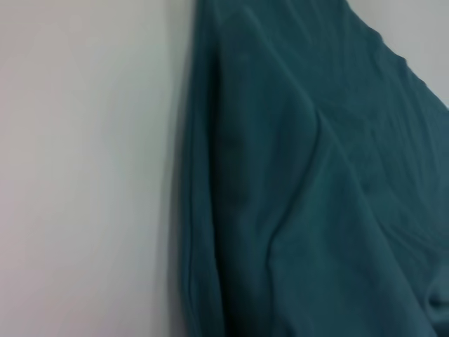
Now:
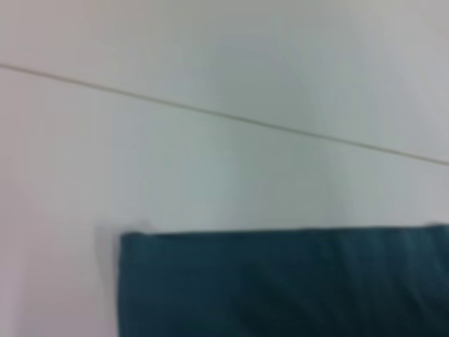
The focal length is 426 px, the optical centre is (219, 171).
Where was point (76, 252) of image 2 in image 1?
[133, 45]
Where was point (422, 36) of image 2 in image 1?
[421, 50]
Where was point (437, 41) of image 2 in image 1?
[430, 60]
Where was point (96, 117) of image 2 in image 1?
out of view
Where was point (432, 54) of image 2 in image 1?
[427, 67]
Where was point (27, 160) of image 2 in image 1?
out of view
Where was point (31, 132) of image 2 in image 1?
out of view
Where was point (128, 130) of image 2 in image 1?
out of view
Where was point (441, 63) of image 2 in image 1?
[433, 78]
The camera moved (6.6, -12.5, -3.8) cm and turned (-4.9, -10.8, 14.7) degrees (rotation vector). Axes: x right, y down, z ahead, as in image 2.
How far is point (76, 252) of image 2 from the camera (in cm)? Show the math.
Match in image 1: (133, 45)
Lens distortion: small
Without the rotation = (133, 45) rotated by (4.9, 10.8, -14.7) degrees = (179, 25)
Disparity in y = 25 − 252 = -227 px
Pixels from centre = 25 − 171 = -146 px
Depth = (focal length × move down − pixels from centre × move ahead) ÷ disparity = (426 × (-12.5) − (-146) × (-3.8)) ÷ (-227) = (-5325 − 554.8) ÷ (-227) = -5879.8 ÷ (-227) = 25.9 cm
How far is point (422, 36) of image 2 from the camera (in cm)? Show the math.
Match in image 1: (421, 50)
Lens distortion: small
Without the rotation = (421, 50) rotated by (4.9, 10.8, -14.7) degrees = (489, -73)
Disparity in y = -73 − 36 = -109 px
Pixels from centre = -73 − 171 = -244 px
Depth = (focal length × move down − pixels from centre × move ahead) ÷ disparity = (426 × (-12.5) − (-244) × (-3.8)) ÷ (-109) = (-5325 − 927.2) ÷ (-109) = -6252.2 ÷ (-109) = 57.4 cm
